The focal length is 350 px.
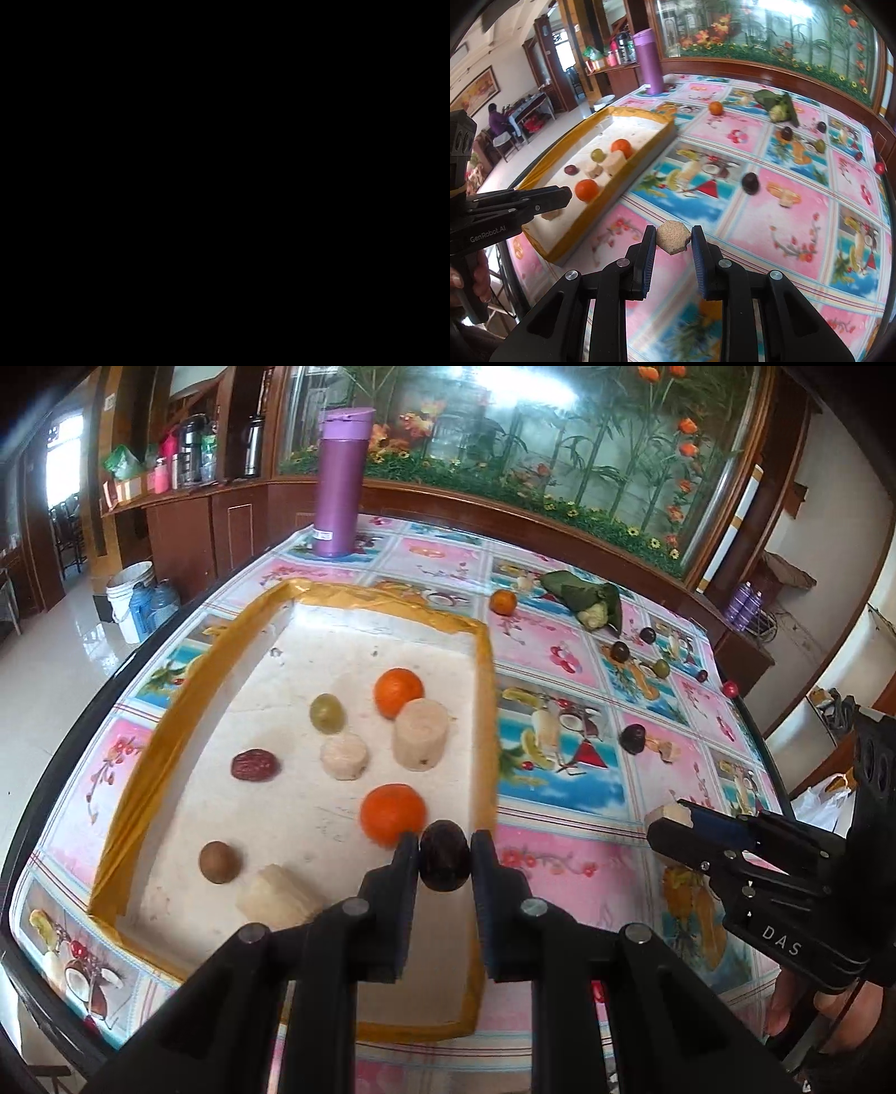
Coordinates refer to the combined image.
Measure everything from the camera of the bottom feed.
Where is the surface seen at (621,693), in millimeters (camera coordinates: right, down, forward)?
(195, -63, 334)

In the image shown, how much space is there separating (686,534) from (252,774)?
64.50 inches

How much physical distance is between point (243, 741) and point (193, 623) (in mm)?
176

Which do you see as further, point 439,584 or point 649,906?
point 439,584

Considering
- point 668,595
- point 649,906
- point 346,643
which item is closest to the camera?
point 649,906

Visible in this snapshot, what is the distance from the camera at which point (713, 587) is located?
1.110 m

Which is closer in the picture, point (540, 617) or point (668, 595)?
point (540, 617)

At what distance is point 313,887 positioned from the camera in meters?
0.158

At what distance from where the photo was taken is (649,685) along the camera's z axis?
37.0 cm

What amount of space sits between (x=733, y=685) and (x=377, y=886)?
0.642 meters

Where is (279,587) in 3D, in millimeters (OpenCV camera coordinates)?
(-135, -135, 237)

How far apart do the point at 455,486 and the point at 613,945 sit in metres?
1.356

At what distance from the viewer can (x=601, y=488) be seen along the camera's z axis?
92.1 cm

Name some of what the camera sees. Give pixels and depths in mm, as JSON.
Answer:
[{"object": "yellow-rimmed tray", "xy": [487, 702], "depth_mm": 229}, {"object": "green grape", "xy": [327, 713], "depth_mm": 208}, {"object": "red date", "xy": [254, 766], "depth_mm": 178}, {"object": "dark brown round fruit", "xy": [444, 861], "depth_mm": 111}]

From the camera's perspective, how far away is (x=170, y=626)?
247 mm

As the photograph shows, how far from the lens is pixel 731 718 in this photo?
399 millimetres

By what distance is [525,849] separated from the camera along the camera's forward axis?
201 millimetres

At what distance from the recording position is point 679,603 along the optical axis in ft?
3.626
